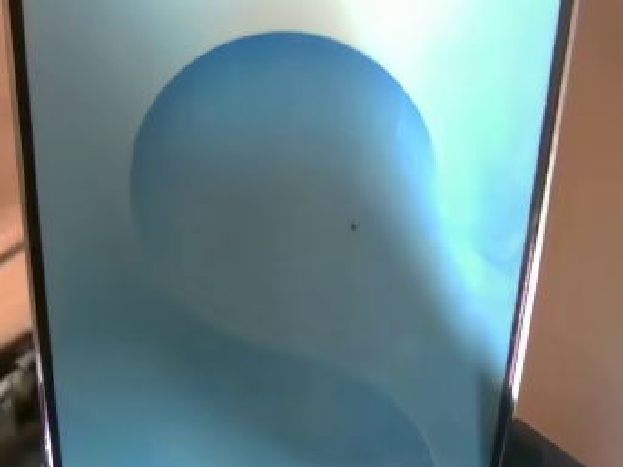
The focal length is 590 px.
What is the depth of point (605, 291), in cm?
84.2
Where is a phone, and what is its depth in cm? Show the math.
Pixel: (291, 66)
Edge pixels: (28, 239), (538, 239)
Span in the image = 538 − 28 = 510 px
Physical span ≈ 6.9 cm
Distance from the camera = focal length × physical span / span in the image = 590 × 6.9 / 510 = 8.0 cm
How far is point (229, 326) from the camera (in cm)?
8.2
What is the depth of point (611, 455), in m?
0.912
